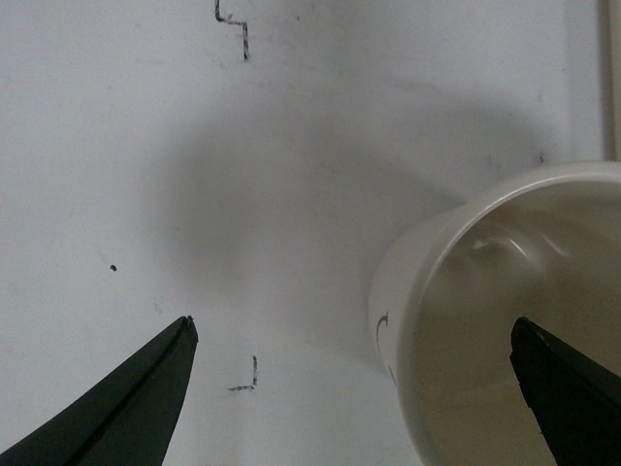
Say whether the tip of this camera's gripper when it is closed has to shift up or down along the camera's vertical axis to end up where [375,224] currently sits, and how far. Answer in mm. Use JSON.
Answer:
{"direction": "up", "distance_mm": 28}

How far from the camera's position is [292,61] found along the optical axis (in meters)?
0.178

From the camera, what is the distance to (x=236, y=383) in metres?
0.173

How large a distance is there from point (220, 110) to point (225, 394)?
129 mm

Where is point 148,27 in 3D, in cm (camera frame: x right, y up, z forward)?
(-7.5, 9.8, 17.8)

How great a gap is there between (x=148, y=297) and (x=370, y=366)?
4.10 inches

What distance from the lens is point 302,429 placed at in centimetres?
17.2

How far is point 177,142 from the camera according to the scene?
0.176m

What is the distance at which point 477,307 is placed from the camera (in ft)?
0.563

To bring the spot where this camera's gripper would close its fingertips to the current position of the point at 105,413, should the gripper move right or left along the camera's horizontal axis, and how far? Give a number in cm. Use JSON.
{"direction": "left", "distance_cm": 4.4}

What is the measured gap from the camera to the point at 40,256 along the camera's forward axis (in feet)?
0.573

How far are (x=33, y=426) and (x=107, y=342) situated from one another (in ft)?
0.159

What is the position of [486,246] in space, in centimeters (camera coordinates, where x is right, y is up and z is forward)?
(7.8, -0.3, 17.2)

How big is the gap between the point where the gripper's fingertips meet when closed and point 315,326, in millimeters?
74

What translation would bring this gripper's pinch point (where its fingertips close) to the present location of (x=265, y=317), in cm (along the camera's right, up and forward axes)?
(-2.9, -1.4, 7.2)

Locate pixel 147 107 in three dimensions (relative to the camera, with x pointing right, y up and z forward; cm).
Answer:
(-7.4, 6.0, 17.7)

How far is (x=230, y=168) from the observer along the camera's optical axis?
176mm

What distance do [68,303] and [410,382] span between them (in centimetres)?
15.8

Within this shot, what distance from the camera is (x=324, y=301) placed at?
174mm

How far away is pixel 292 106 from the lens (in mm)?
177

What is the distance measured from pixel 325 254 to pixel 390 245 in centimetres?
3.0

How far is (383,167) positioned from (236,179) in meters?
0.067
